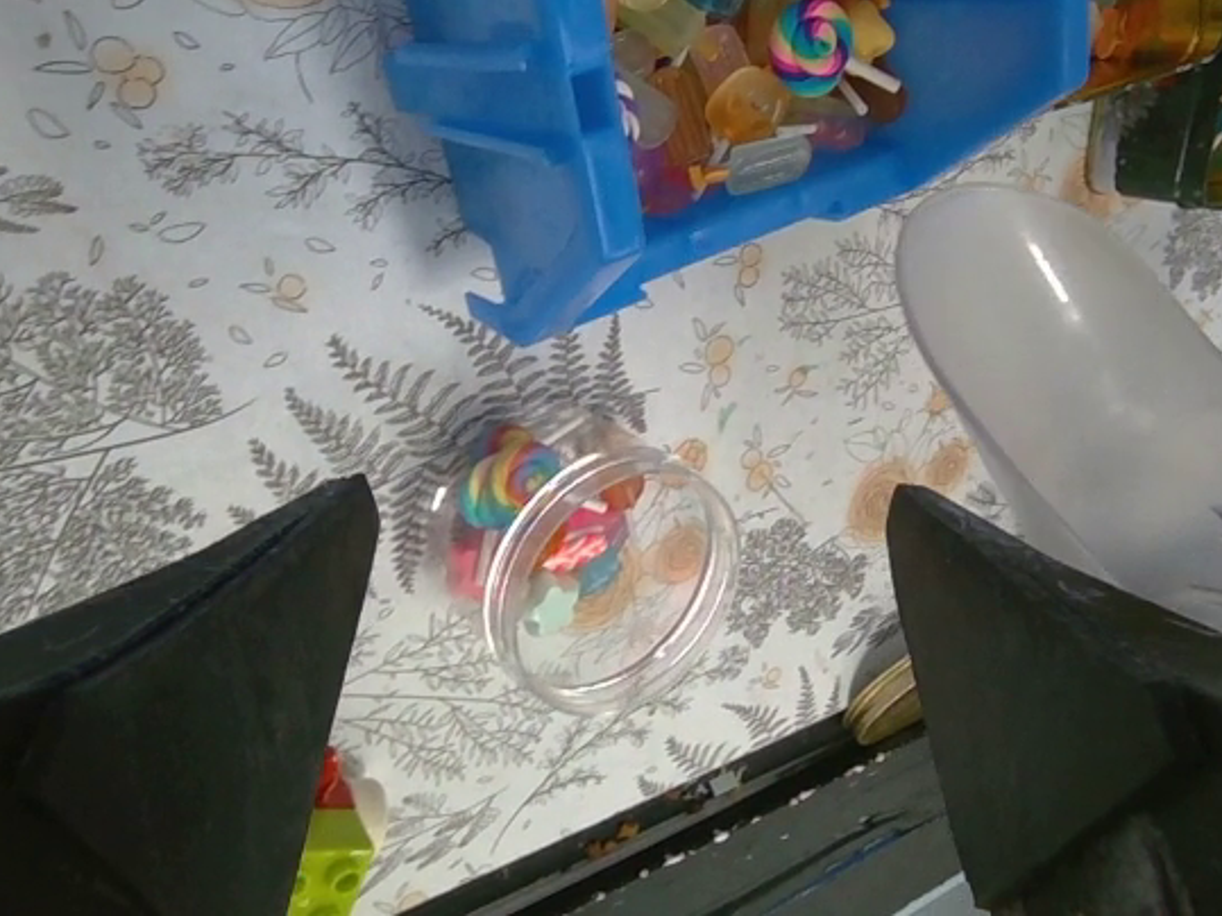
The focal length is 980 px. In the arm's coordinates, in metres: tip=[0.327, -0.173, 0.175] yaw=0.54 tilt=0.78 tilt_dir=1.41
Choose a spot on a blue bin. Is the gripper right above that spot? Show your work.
Blue bin: at (488, 32)
Spot straight below the gripper: (324, 302)
Error right in the picture ≈ 0.018 m
Error up in the picture ≈ 0.072 m
Picture right, in the arm's axes = (cos(yaw), sin(yaw)) = (cos(0.54), sin(0.54)) = (0.858, 0.514)
Picture up, in the arm's axes = (-sin(yaw), cos(yaw)) = (-0.514, 0.858)
Move = error right * picture right + error up * picture up = 0.018 * (0.858, 0.514) + 0.072 * (-0.514, 0.858) = (-0.022, 0.071) m
Goal = tip + move = (0.327, -0.173) + (-0.022, 0.071) = (0.305, -0.102) m
Distance to move = sqrt((-0.022)^2 + 0.071^2) = 0.074 m
Lined up (within 0.02 m)? 0.074 >= 0.02, so no
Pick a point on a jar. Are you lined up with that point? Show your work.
Jar: at (681, 611)
Spot straight below the gripper: (324, 302)
Error right in the picture ≈ 0.131 m
Error up in the picture ≈ -0.144 m
Picture right, in the arm's axes = (cos(yaw), sin(yaw)) = (cos(0.54), sin(0.54)) = (0.858, 0.514)
Picture up, in the arm's axes = (-sin(yaw), cos(yaw)) = (-0.514, 0.858)
Move = error right * picture right + error up * picture up = 0.131 * (0.858, 0.514) + (-0.144) * (-0.514, 0.858) = (0.186, -0.056) m
Goal = tip + move = (0.327, -0.173) + (0.186, -0.056) = (0.513, -0.229) m
Distance to move = sqrt(0.186^2 + (-0.056)^2) = 0.194 m
Lined up (within 0.02 m)? 0.194 >= 0.02, so no
